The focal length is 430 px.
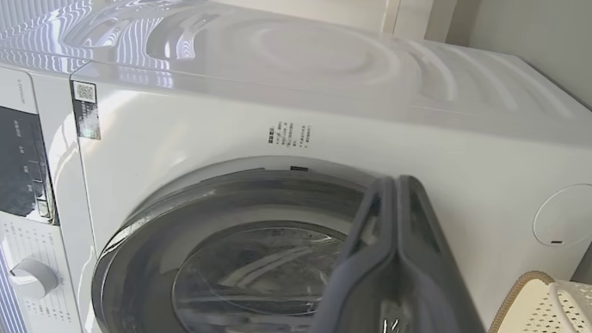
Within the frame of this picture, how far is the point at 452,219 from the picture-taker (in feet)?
1.69

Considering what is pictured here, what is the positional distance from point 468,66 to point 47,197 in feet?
1.77

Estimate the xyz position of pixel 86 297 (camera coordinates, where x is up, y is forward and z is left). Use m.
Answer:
(-0.162, 0.609, 0.258)

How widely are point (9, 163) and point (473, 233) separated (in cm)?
53.5

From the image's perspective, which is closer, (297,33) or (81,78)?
(81,78)

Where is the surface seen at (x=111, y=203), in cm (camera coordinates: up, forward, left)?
(-3.9, 52.4, 20.0)

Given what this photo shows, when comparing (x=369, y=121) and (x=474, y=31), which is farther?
(x=474, y=31)

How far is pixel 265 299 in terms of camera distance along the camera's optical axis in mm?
653

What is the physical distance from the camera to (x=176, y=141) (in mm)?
471

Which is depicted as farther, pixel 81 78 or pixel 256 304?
pixel 256 304

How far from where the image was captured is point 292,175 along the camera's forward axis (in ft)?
1.46

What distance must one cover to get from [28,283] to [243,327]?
0.27 m

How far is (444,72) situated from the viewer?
0.53 meters

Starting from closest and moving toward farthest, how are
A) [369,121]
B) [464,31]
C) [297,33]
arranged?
[369,121], [297,33], [464,31]

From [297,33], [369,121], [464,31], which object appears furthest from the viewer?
[464,31]

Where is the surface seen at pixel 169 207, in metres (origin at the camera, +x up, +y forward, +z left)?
(-0.041, 0.477, 0.127)

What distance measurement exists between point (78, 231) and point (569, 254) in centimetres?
62.4

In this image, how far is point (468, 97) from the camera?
48.8cm

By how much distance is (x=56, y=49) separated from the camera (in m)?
0.48

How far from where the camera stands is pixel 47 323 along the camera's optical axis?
64.3cm

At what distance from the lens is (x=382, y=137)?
0.45 m

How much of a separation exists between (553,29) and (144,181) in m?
0.70

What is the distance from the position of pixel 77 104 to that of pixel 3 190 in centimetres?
15.4
